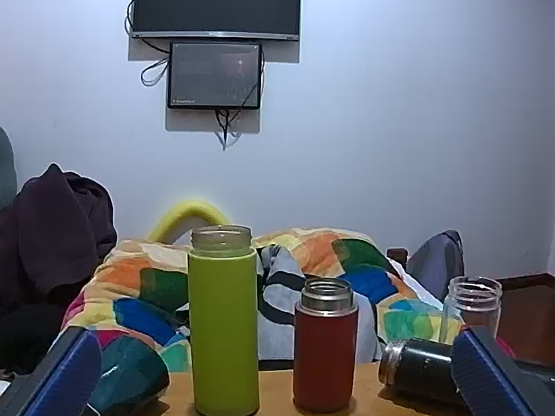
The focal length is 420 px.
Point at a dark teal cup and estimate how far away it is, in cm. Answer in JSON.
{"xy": [122, 384], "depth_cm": 33.1}
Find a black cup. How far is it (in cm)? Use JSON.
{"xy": [421, 370], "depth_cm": 37.5}
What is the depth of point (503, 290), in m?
2.333
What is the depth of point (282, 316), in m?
0.660
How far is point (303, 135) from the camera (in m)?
1.918
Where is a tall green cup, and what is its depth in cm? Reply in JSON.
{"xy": [223, 323], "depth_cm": 35.4}
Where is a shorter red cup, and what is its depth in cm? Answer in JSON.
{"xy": [325, 346], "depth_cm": 36.8}
